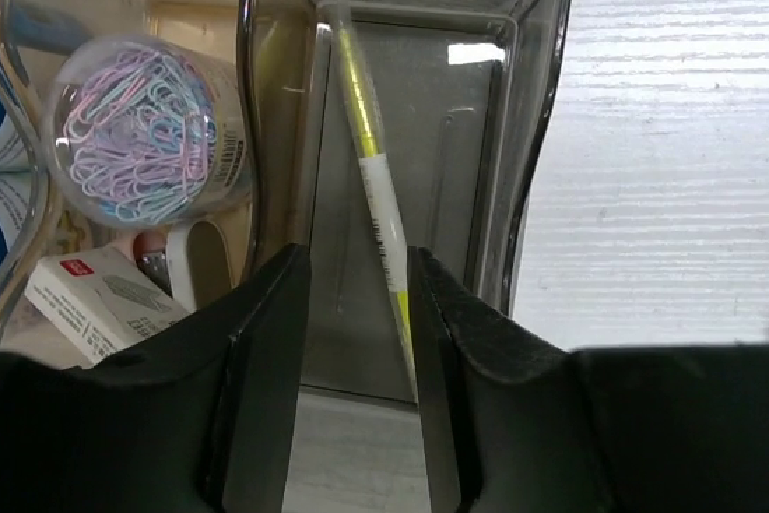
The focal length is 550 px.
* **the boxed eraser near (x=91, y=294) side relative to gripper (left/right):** left
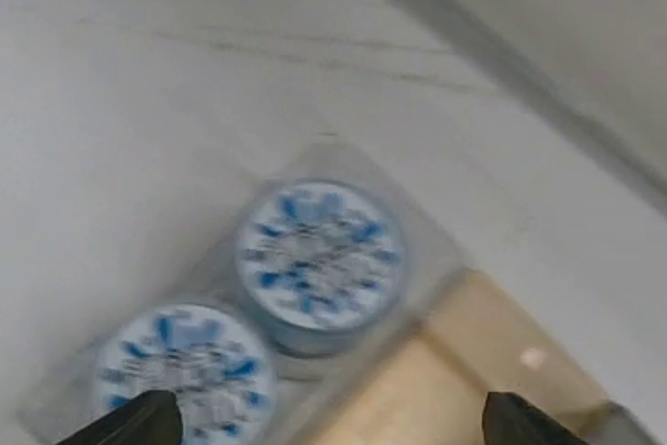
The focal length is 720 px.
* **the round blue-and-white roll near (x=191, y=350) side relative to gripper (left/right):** left
